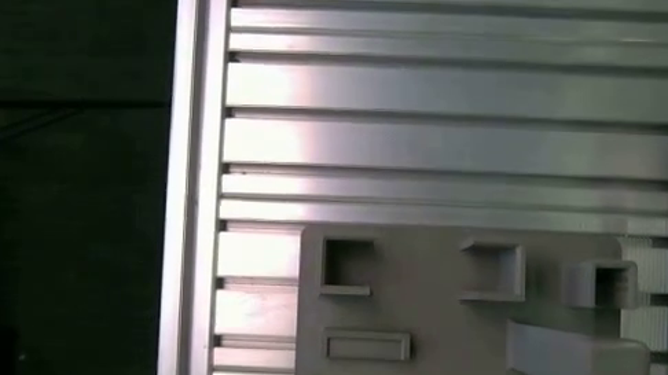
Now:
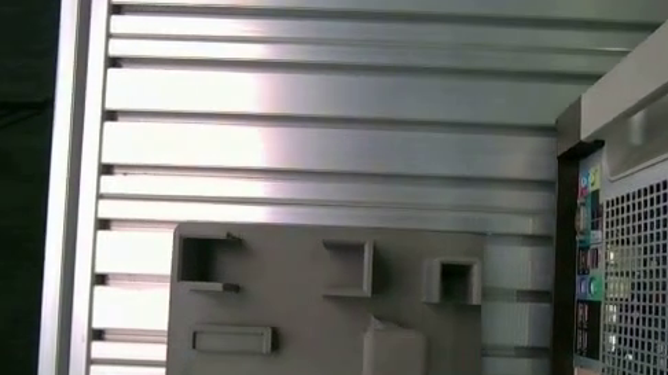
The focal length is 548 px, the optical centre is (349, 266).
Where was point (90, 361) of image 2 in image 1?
[211, 369]
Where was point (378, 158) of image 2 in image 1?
[512, 158]
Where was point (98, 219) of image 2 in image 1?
[219, 219]
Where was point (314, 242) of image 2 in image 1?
[455, 244]
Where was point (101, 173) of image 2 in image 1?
[221, 172]
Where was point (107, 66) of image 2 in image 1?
[227, 61]
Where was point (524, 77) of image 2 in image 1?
[660, 74]
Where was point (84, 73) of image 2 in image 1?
[203, 68]
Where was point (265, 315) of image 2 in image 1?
[400, 320]
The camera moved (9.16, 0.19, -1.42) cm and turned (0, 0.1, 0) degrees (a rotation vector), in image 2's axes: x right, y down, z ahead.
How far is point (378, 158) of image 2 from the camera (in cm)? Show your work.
Match in image 1: (512, 158)
Lens distortion: small
Without the rotation = (512, 158) rotated by (0, -0.1, 0) degrees = (511, 158)
Parallax in x = 511 − 378 = 133 px
Pixels from centre = 511 − 349 = 162 px
Depth = (focal length × move right − pixels from centre × move ahead) ÷ parallax = (548 × 9.16 − 162 × (-1.42)) ÷ 133 = (5019.68 − (-230.04)) ÷ 133 = 5249.72 ÷ 133 = 39.5 cm
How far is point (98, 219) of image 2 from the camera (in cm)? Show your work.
Match in image 1: (219, 219)
Lens distortion: small
Without the rotation = (219, 219) rotated by (0, -0.1, 0) degrees = (218, 219)
Parallax in x = 218 − 98 = 120 px
Pixels from centre = 218 − 349 = -131 px
Depth = (focal length × move right − pixels from centre × move ahead) ÷ parallax = (548 × 9.16 − (-131) × (-1.42)) ÷ 120 = (5019.68 − 186.02) ÷ 120 = 4833.66 ÷ 120 = 40.3 cm
